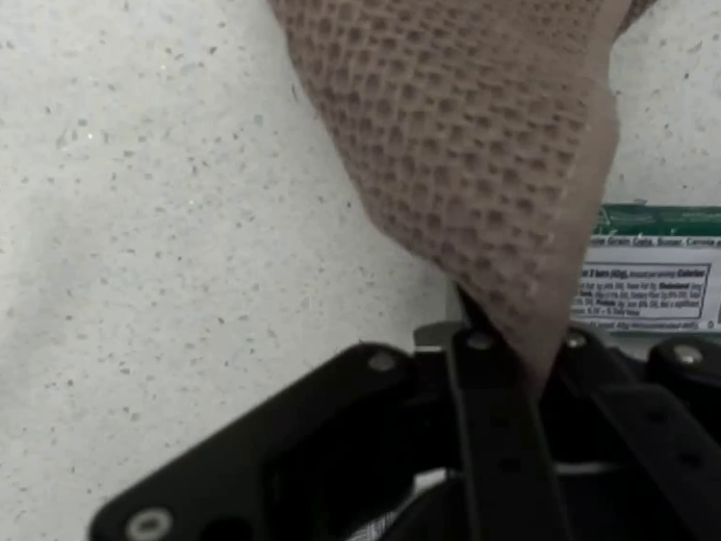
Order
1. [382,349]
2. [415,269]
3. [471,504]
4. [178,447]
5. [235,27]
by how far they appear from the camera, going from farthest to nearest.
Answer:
[178,447]
[415,269]
[235,27]
[382,349]
[471,504]

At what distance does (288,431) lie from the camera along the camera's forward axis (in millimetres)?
103

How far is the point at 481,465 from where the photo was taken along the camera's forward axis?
0.290ft

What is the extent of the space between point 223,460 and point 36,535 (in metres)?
0.236

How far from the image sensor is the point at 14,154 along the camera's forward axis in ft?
0.749

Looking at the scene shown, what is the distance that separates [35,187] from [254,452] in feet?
0.566

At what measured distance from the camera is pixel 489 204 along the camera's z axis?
0.443 ft

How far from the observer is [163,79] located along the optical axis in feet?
0.722

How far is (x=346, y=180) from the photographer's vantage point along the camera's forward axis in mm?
234

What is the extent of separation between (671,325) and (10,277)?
22.4 cm

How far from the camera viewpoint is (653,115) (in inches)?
8.93

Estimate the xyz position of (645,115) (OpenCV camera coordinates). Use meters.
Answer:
(0.093, -0.051, 0.227)

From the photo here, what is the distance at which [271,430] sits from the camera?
10.3cm

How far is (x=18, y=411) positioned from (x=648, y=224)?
0.765 feet

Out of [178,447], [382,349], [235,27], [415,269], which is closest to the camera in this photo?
[382,349]

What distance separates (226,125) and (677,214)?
0.149 meters

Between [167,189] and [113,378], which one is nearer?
[167,189]

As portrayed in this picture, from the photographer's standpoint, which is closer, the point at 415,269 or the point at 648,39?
the point at 648,39

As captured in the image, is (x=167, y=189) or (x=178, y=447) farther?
(x=178, y=447)

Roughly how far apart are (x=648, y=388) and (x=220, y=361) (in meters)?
0.180

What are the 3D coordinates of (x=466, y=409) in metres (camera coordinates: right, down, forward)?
(0.015, 0.020, 0.101)

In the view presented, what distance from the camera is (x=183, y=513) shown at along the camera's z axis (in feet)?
0.287

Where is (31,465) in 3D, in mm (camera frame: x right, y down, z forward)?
(-127, 75, 275)
